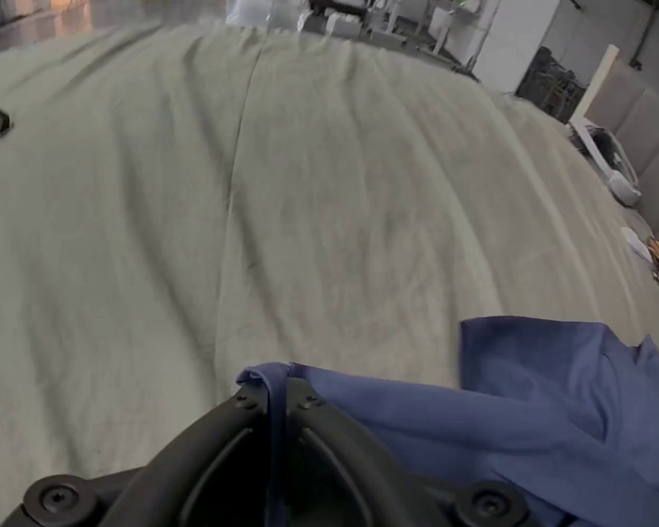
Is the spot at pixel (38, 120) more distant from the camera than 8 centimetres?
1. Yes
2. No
1
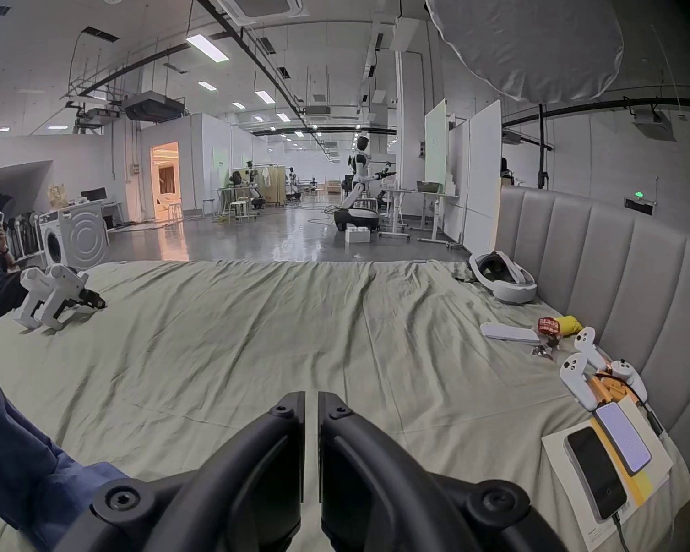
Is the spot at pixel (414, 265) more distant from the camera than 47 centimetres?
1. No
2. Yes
2
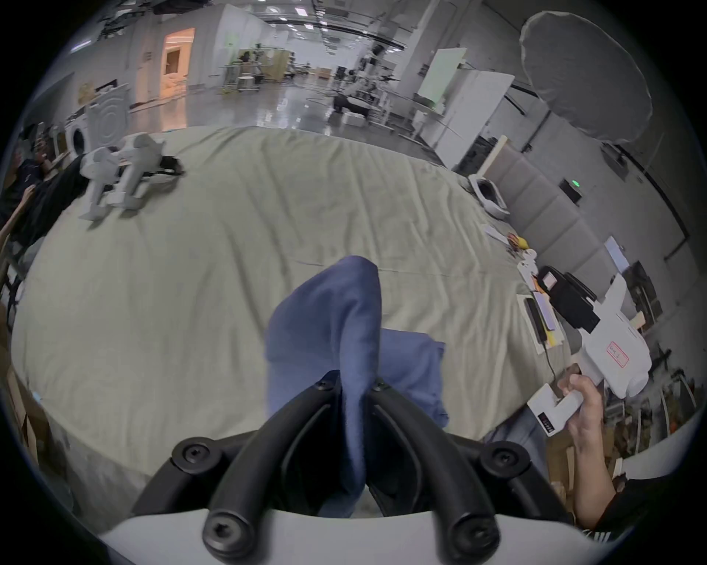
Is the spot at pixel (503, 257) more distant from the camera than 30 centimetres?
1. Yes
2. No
1
